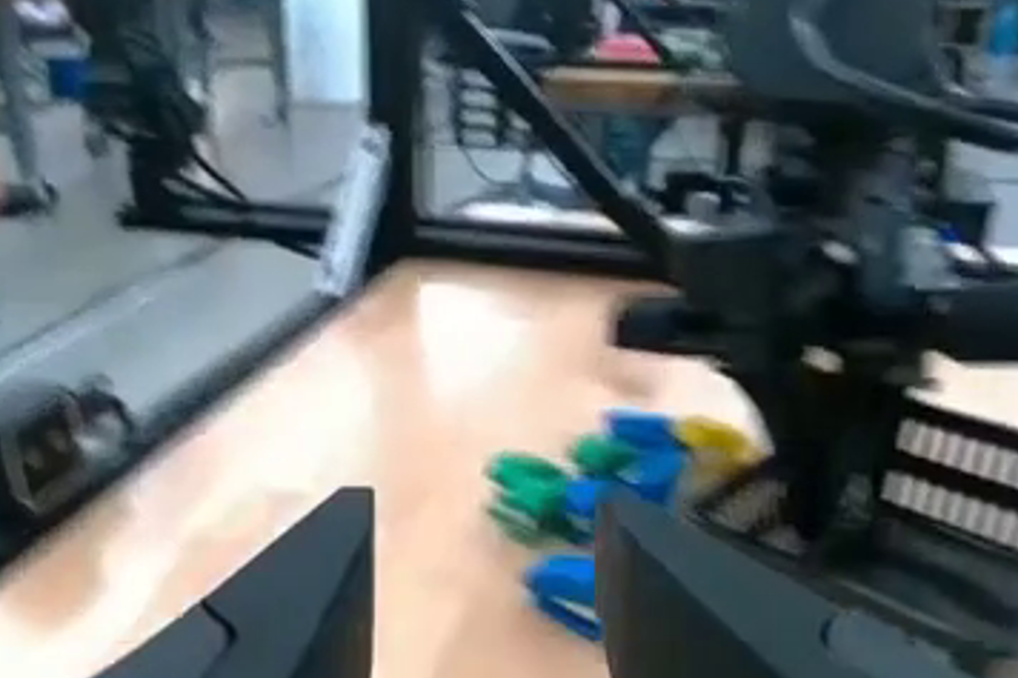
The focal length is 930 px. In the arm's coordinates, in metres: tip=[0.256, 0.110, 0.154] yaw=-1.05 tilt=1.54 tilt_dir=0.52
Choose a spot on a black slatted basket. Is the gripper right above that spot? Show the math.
Black slatted basket: at (1005, 504)
Spot straight below the gripper: below the image
Gap right in the image ~ 0.230 m
Gap up in the image ~ 0.236 m
Image right, in the arm's axes = (cos(yaw), sin(yaw)) = (cos(-1.05), sin(-1.05)) = (0.498, -0.867)
Image up, in the arm's axes = (-sin(yaw), cos(yaw)) = (0.867, 0.498)
Move = gap right * image right + gap up * image up = 0.230 * (0.498, -0.867) + 0.236 * (0.867, 0.498) = (0.319, -0.082) m
New position = tip + move = (0.256, 0.110) + (0.319, -0.082) = (0.575, 0.028) m
Length of the move = sqrt(0.319**2 + (-0.082)**2) = 0.329 m
Lined up (within 0.02 m)? 0.329 >= 0.02, so no
